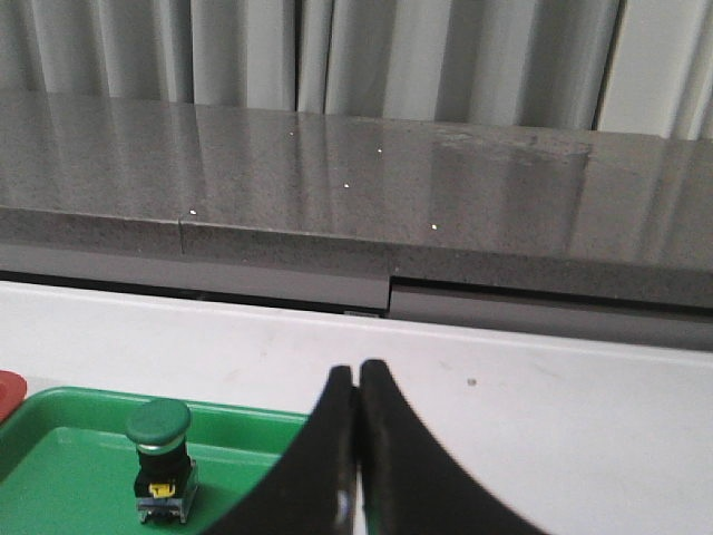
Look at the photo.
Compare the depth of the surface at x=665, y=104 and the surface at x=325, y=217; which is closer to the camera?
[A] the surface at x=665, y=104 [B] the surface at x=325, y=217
B
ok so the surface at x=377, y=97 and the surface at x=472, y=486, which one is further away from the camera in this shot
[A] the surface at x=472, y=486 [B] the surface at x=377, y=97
B
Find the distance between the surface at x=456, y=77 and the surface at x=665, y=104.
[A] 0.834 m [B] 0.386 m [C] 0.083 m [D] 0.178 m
B
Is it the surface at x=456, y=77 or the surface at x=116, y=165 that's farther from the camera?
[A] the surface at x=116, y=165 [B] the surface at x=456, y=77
B
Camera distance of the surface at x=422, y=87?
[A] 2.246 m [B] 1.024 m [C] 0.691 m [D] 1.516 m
B
